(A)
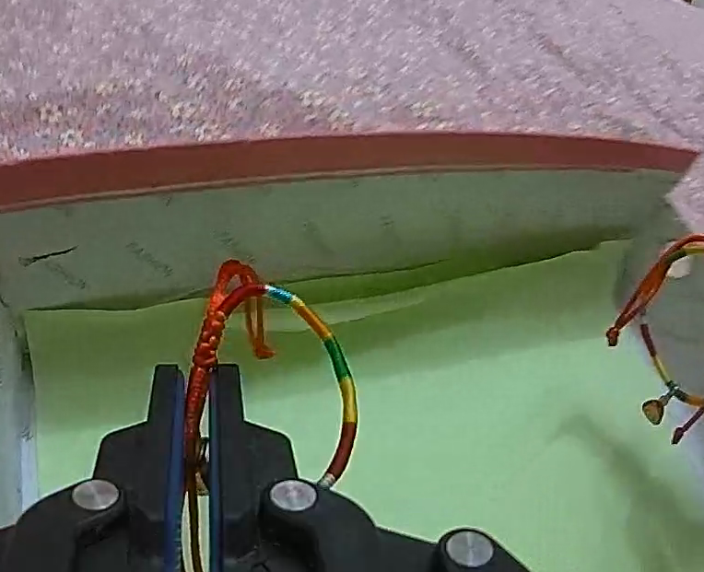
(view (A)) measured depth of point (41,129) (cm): 24.1
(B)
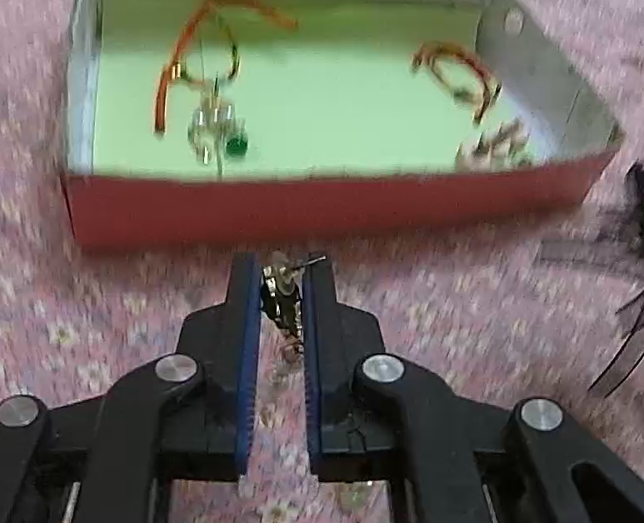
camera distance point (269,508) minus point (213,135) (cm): -7.5
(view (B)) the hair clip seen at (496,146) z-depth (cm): 28.1
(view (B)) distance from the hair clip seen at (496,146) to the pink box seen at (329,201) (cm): 14.2
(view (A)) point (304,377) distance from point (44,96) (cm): 20.4
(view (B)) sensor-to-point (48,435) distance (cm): 6.3
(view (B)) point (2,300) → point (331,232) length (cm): 13.5
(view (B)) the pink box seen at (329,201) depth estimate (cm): 18.8
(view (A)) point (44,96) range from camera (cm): 25.5
